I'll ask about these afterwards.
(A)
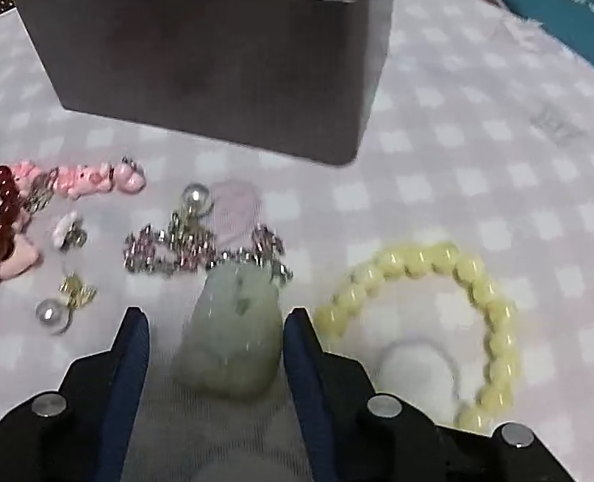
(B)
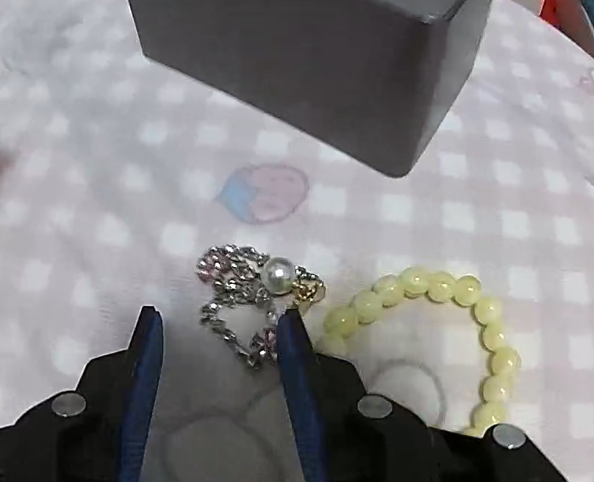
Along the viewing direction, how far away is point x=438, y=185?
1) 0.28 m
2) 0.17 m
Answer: 2)
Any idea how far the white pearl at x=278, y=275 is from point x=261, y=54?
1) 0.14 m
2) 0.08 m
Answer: 2)
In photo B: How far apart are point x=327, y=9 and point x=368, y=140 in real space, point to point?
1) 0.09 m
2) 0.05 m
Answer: 2)
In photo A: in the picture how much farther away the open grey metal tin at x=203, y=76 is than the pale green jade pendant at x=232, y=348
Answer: 0.02 m
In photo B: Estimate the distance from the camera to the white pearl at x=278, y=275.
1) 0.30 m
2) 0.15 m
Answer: 2)
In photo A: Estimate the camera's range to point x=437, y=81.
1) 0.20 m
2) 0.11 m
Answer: 1)
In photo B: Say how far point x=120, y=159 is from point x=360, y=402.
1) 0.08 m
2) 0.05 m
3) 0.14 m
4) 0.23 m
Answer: 3)
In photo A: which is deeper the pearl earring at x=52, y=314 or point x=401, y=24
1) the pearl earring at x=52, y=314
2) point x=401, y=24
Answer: 2)
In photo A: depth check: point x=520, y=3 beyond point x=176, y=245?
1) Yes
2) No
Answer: 1)
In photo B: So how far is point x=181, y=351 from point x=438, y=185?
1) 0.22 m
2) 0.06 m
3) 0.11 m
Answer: 3)
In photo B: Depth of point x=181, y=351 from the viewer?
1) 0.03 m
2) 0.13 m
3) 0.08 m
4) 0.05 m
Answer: 2)
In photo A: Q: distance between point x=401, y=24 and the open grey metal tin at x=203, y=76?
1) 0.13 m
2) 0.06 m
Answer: 1)
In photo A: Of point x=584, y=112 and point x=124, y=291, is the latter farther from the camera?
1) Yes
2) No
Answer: 2)
